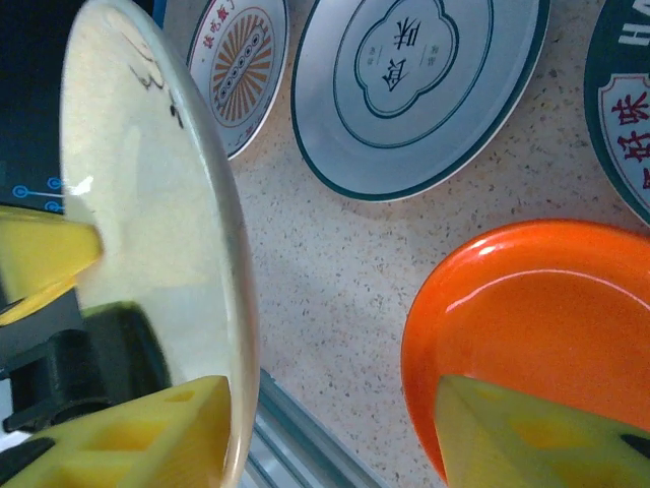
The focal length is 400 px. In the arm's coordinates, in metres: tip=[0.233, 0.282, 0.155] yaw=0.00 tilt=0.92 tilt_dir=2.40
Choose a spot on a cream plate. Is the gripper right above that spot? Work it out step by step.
Cream plate: pixel (147, 177)
Where the gripper would land: (533, 340)
Gap right in the picture ≈ -0.074 m
Gap up in the picture ≈ 0.066 m
Picture right, in the arm's axes = (cos(yaw), sin(yaw)) = (cos(0.00), sin(0.00)) = (1.000, 0.000)
Picture up, in the arm's axes = (-sin(yaw), cos(yaw)) = (0.000, 1.000)
Move = gap right × picture right + gap up × picture up = -0.074 × (1.000, 0.000) + 0.066 × (0.000, 1.000) = (-0.074, 0.066) m
New position = tip + move = (0.233, 0.282) + (-0.074, 0.066) = (0.159, 0.348) m
Distance to move = √((-0.074)² + 0.066²) = 0.099 m
Lined up (within 0.02 m)? 0.099 ≥ 0.02, so no
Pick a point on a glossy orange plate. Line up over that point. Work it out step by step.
Glossy orange plate: pixel (535, 309)
Where the gripper would land: (533, 340)
Gap right in the picture ≈ 0.002 m
Gap up in the picture ≈ 0.015 m
Picture right, in the arm's axes = (cos(yaw), sin(yaw)) = (cos(0.00), sin(0.00)) = (1.000, 0.000)
Picture up, in the arm's axes = (-sin(yaw), cos(yaw)) = (0.000, 1.000)
Move = gap right × picture right + gap up × picture up = 0.002 × (1.000, 0.000) + 0.015 × (0.000, 1.000) = (0.002, 0.015) m
New position = tip + move = (0.233, 0.282) + (0.002, 0.015) = (0.235, 0.297) m
Distance to move = √(0.002² + 0.015²) = 0.015 m
Already lined up (within 0.02 m)? 0.015 < 0.02, so yes
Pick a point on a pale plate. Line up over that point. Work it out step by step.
Pale plate: pixel (407, 85)
Where the gripper would land: (533, 340)
Gap right in the picture ≈ -0.060 m
Gap up in the picture ≈ 0.151 m
Picture right, in the arm's axes = (cos(yaw), sin(yaw)) = (cos(0.00), sin(0.00)) = (1.000, 0.000)
Picture up, in the arm's axes = (-sin(yaw), cos(yaw)) = (0.000, 1.000)
Move = gap right × picture right + gap up × picture up = -0.060 × (1.000, 0.000) + 0.151 × (0.000, 1.000) = (-0.060, 0.151) m
New position = tip + move = (0.233, 0.282) + (-0.060, 0.151) = (0.173, 0.433) m
Distance to move = √((-0.060)² + 0.151²) = 0.162 m
Already lined up (within 0.02 m)? 0.162 ≥ 0.02, so no
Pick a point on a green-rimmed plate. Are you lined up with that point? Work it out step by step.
Green-rimmed plate: pixel (616, 80)
Where the gripper would land: (533, 340)
Gap right in the picture ≈ 0.045 m
Gap up in the picture ≈ 0.109 m
Picture right, in the arm's axes = (cos(yaw), sin(yaw)) = (cos(0.00), sin(0.00)) = (1.000, 0.000)
Picture up, in the arm's axes = (-sin(yaw), cos(yaw)) = (0.000, 1.000)
Move = gap right × picture right + gap up × picture up = 0.045 × (1.000, 0.000) + 0.109 × (0.000, 1.000) = (0.045, 0.109) m
New position = tip + move = (0.233, 0.282) + (0.045, 0.109) = (0.278, 0.391) m
Distance to move = √(0.045² + 0.109²) = 0.118 m
Lined up (within 0.02 m)? 0.118 ≥ 0.02, so no
